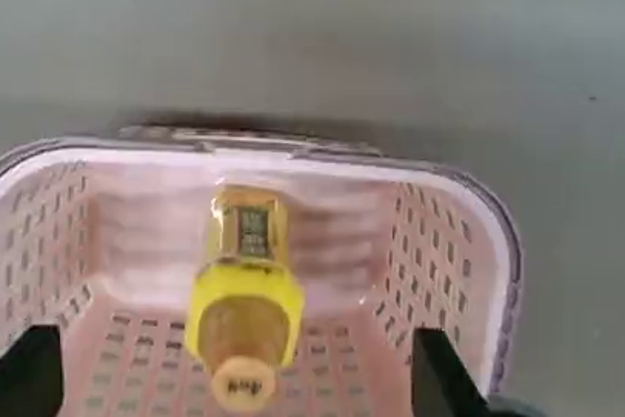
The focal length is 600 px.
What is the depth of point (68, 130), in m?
0.465
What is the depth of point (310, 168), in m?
0.308
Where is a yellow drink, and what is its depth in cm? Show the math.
Pixel: (245, 288)
Edge pixels: (191, 290), (303, 308)
Span in the image = √((303 - 191)² + (308 - 290)²) = 113 px
Physical span ≈ 6.1 cm
Depth = focal length · physical span / span in the image = 600 · 6.1 / 113 = 32.4 cm
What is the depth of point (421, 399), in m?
0.128
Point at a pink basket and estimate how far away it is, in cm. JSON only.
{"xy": [461, 256], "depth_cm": 35.6}
